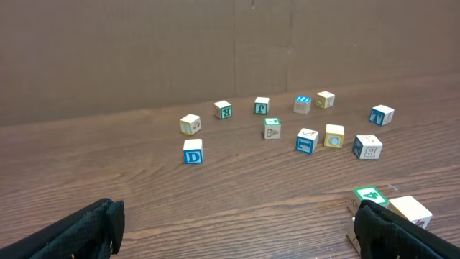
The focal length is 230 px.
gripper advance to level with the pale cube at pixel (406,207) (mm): 125
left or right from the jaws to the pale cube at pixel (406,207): right
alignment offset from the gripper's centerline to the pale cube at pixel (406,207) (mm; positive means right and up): (198, -121)
